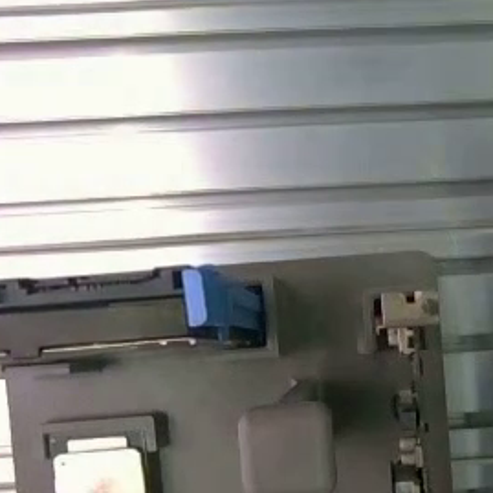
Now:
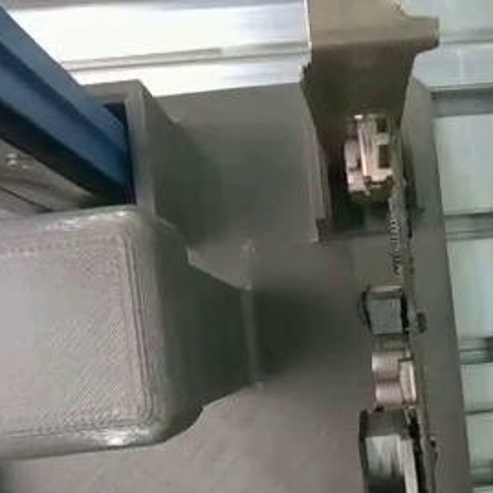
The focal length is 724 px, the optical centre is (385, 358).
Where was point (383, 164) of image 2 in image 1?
[410, 345]
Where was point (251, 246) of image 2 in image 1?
[325, 355]
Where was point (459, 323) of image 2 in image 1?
[448, 406]
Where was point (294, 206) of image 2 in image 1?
[350, 330]
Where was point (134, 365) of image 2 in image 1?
[319, 470]
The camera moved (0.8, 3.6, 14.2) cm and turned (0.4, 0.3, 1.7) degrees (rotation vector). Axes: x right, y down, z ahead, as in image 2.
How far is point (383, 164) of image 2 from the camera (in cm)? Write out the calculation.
In image 1: (410, 345)
Lens distortion: small
Corrected for the turn = (410, 345) rotated by (-0.4, -0.3, -1.7) degrees = (406, 349)
Shift in y = 349 - 164 = 185 px
Pixels from centre = 349 - 358 = -9 px
Depth = (focal length · move down - pixels from centre · move ahead) / shift = (724 · 3.6 - (-9) · 14.2) / 185 = (2606.4 - (-127.8)) / 185 = 2734.2 / 185 = 14.8 cm
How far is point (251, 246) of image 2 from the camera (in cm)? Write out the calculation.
In image 1: (325, 355)
Lens distortion: small
Corrected for the turn = (325, 355) rotated by (-0.4, -0.3, -1.7) degrees = (321, 362)
Shift in y = 362 - 246 = 116 px
Pixels from centre = 362 - 358 = 4 px
Depth = (focal length · move down - pixels from centre · move ahead) / shift = (724 · 3.6 - 4 · 14.2) / 116 = (2606.4 - 56.8) / 116 = 2549.6 / 116 = 22.0 cm
